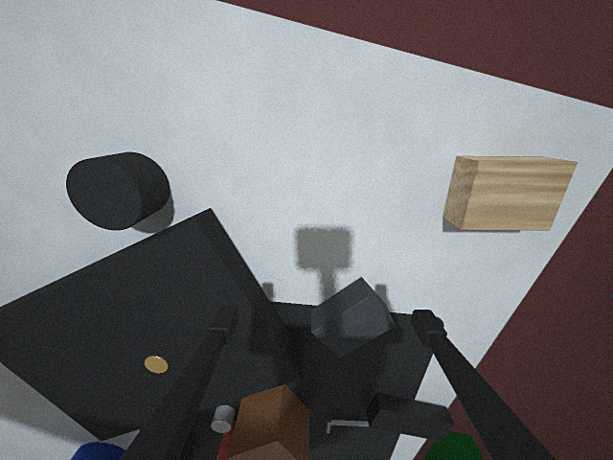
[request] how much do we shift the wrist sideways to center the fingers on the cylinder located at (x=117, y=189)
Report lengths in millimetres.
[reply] Left: 130 millimetres
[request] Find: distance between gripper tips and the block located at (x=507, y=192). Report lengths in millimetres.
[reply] Around 146 millimetres
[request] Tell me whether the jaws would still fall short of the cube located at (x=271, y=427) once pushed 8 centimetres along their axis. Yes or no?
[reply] No
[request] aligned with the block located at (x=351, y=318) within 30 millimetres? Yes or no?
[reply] No
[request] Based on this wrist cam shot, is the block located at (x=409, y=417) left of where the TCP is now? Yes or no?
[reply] No
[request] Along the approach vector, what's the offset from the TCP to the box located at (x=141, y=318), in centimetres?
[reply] Around 6.3 centimetres
